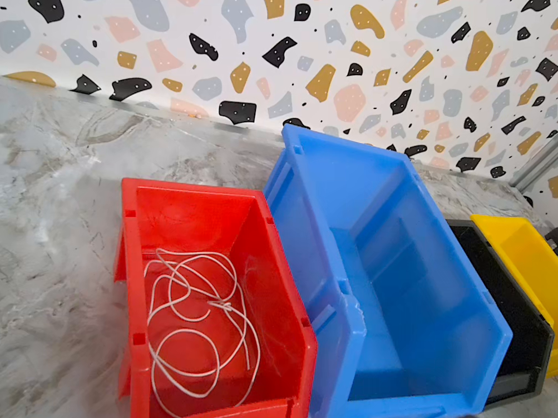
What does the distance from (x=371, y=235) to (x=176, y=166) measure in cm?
23.7

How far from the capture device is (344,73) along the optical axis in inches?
21.64

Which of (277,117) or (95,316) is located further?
(277,117)

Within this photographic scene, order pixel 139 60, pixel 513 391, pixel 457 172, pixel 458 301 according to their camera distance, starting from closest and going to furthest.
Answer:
pixel 458 301 < pixel 513 391 < pixel 139 60 < pixel 457 172

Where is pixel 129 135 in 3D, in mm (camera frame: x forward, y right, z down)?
(424, -171, -77)

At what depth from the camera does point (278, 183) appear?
0.34 m

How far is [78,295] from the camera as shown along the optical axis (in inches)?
11.22

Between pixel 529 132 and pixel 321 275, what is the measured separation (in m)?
0.69

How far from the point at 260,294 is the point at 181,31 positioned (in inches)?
12.15

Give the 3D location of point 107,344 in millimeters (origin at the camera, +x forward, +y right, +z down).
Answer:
(270, -128, 95)

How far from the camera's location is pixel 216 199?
312mm

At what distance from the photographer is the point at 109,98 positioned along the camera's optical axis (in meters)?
0.47

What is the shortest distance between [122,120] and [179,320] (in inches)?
9.74

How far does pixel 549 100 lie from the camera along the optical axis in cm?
70.2

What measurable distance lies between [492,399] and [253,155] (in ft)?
1.19

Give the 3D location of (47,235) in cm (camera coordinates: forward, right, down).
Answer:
(30.6, -19.4, 2.2)

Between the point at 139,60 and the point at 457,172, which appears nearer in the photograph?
the point at 139,60

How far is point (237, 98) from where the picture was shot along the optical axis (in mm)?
527

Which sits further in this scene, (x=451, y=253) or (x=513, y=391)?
(x=513, y=391)

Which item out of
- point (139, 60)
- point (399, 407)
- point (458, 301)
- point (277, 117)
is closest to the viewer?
point (399, 407)

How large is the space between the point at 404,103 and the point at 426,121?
0.07 metres

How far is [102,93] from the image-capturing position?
0.46 m

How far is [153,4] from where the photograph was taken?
1.345 ft
